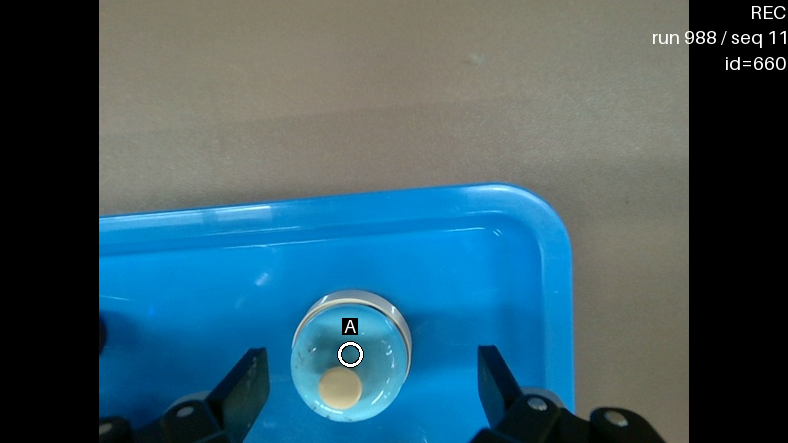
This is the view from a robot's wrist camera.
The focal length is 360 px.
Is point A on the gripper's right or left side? Should be left.
